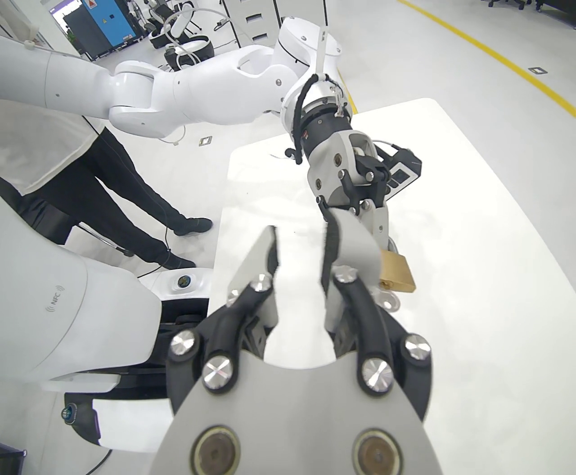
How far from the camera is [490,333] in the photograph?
10.75 inches

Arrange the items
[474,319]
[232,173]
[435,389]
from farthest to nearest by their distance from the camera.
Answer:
[232,173], [474,319], [435,389]

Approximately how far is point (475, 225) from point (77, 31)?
20.979 feet

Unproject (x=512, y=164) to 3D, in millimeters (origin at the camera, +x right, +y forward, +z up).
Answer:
(1352, 1240, 386)

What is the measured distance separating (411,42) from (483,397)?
3538 millimetres

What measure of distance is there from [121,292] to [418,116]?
79.3cm

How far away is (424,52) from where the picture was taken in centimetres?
227.4

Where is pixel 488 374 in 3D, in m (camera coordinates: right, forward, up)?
(0.248, 0.251, -0.186)

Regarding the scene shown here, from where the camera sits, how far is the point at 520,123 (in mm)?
1396

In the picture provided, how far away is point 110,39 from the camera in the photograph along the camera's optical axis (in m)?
3.639

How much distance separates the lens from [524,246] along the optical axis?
0.317m

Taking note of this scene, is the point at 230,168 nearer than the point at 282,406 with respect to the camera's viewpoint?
No

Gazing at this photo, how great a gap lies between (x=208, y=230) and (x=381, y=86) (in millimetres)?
2140

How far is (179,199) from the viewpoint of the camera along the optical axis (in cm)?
194.9

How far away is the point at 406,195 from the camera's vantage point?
0.426 meters

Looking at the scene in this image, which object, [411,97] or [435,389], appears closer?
[435,389]

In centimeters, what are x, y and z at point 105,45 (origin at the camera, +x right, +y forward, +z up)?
(-362.7, 367.1, 352.2)

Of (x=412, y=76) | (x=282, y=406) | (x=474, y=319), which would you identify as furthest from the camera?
(x=412, y=76)

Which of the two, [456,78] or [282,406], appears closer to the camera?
[282,406]

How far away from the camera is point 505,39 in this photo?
2060 millimetres

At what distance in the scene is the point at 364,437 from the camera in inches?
2.05

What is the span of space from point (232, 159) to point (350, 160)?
538 millimetres

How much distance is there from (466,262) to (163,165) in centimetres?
278.1
